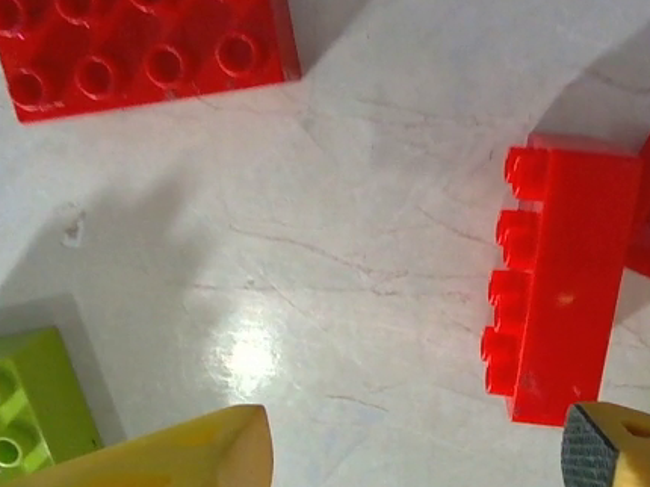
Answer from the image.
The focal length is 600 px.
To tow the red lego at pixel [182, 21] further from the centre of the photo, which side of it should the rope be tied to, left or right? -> left
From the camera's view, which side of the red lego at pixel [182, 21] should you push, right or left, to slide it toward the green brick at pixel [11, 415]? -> right
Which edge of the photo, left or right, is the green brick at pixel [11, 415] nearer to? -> left
